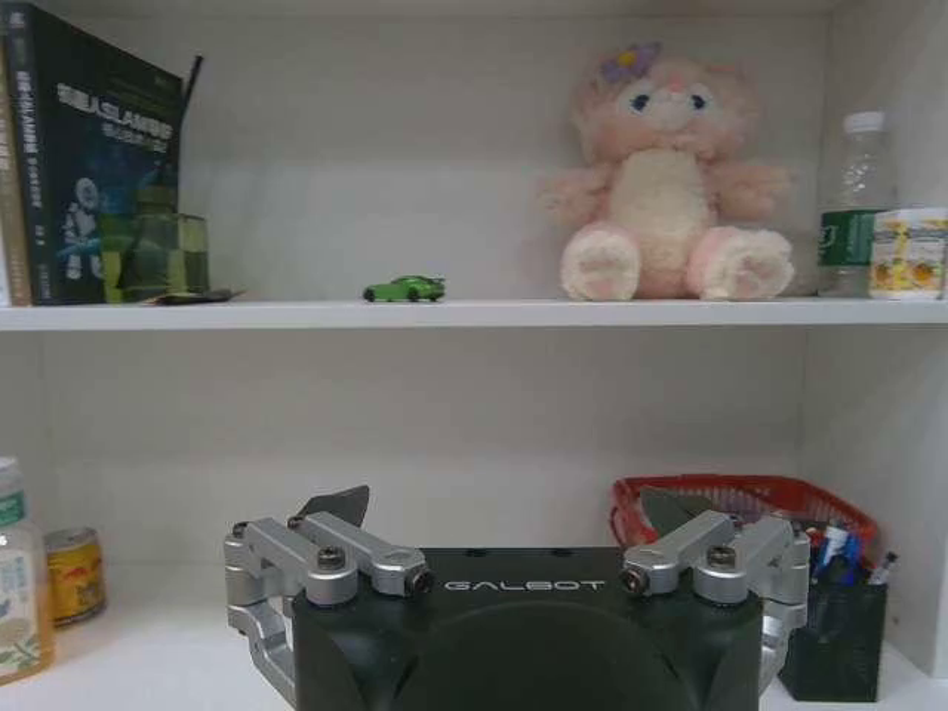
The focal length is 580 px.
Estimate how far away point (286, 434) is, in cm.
73.6
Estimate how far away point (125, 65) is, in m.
0.592
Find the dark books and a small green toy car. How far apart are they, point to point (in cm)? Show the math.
Dark books: at (89, 165), depth ≈ 56.1 cm
Small green toy car: at (403, 289), depth ≈ 53.8 cm
Offset in the image plane ≈ 33.3 cm
Depth offset = 56.1 - 53.8 = 2.3 cm
Total distance = √(offset in the image plane² + depth offset²) = √(33.3² + 2.3²) = 33.4 cm
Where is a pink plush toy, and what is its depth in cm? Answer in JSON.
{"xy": [664, 185], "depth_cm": 57.2}
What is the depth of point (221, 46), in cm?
66.9
